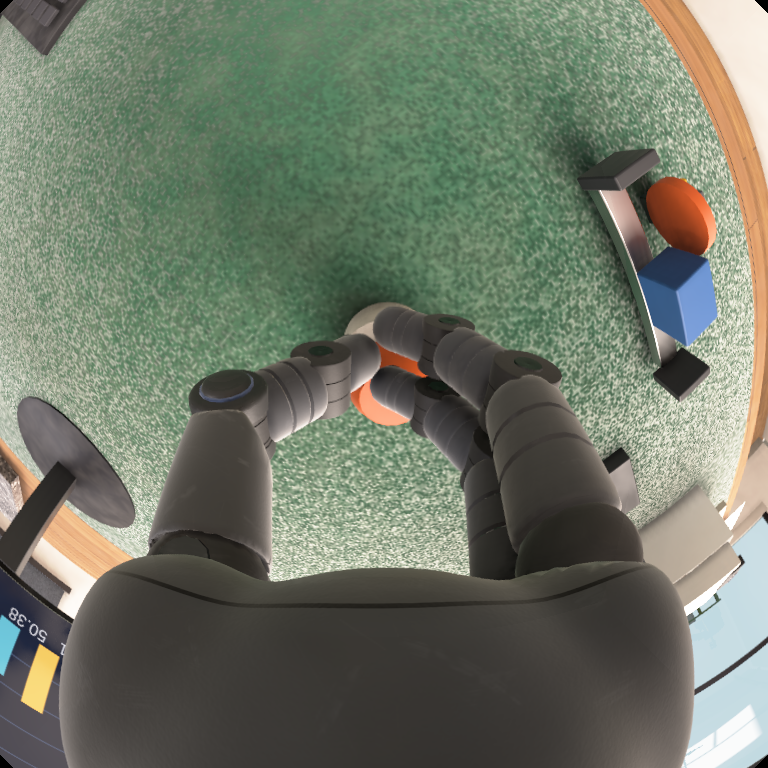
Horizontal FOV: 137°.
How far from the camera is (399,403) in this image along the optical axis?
144mm

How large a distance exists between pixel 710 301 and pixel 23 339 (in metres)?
0.794

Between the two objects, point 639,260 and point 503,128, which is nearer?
point 503,128

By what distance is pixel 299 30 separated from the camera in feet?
0.441

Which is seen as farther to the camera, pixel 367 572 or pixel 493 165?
pixel 493 165

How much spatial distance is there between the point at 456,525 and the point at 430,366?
0.363 metres

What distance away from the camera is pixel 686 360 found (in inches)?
9.53

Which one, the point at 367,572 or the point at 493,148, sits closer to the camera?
the point at 367,572

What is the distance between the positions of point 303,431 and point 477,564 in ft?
0.892

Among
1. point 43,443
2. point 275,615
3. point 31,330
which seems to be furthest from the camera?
point 43,443

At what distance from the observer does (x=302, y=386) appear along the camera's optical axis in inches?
4.25

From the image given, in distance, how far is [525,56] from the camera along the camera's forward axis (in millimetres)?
144

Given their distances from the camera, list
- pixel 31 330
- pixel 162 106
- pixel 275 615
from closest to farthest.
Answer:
pixel 275 615 < pixel 162 106 < pixel 31 330

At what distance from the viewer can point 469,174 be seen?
8.05 inches

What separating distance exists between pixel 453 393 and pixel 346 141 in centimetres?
20.1

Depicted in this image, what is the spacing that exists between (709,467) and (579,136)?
69.0 cm

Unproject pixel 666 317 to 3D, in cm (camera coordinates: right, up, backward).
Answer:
(23.6, 5.6, -19.2)

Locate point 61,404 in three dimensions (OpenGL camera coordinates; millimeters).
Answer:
(-478, -30, -304)

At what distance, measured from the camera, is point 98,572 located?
26.25 inches

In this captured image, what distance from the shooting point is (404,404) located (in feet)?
0.468

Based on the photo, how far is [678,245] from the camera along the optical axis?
0.598 feet

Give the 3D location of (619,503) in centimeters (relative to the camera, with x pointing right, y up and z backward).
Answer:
(4.6, -2.3, -4.8)

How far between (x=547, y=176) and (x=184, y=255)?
31.4 cm
